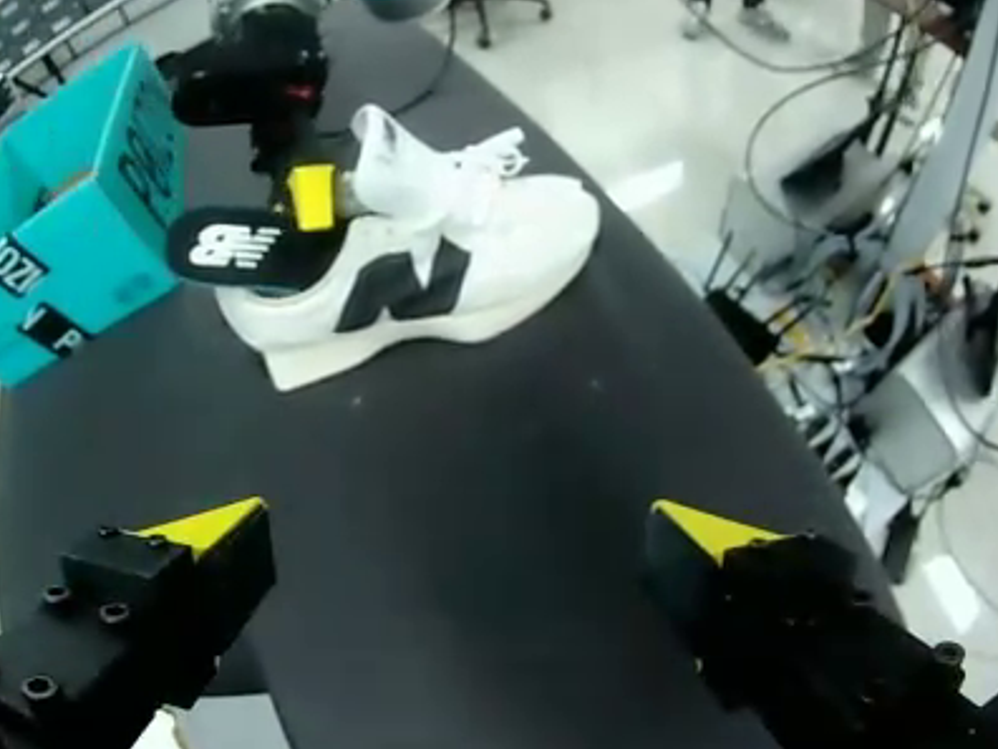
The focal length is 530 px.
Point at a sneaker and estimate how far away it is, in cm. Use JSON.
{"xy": [754, 16], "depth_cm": 210.6}
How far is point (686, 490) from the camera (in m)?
0.304
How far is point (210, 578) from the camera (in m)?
0.075
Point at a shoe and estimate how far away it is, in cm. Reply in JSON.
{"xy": [464, 248], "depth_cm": 36.3}
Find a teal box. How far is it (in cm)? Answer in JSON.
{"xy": [54, 248], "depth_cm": 38.2}
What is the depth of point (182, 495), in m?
0.357
